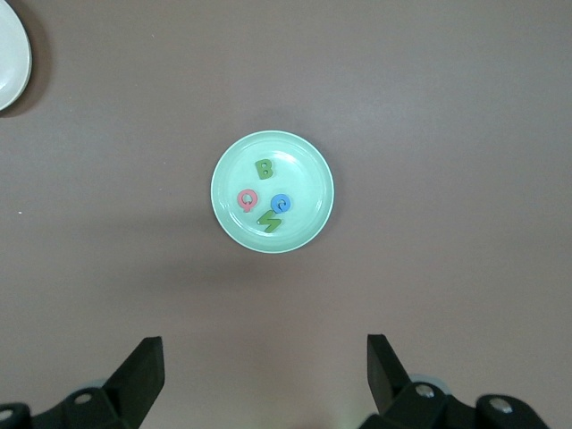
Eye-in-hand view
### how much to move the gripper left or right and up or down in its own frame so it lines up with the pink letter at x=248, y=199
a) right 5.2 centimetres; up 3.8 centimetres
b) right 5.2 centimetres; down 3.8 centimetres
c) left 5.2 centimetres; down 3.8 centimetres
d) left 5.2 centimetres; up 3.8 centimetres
d

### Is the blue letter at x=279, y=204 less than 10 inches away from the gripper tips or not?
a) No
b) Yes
a

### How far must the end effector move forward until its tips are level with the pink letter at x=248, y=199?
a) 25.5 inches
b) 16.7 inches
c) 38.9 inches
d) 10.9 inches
b

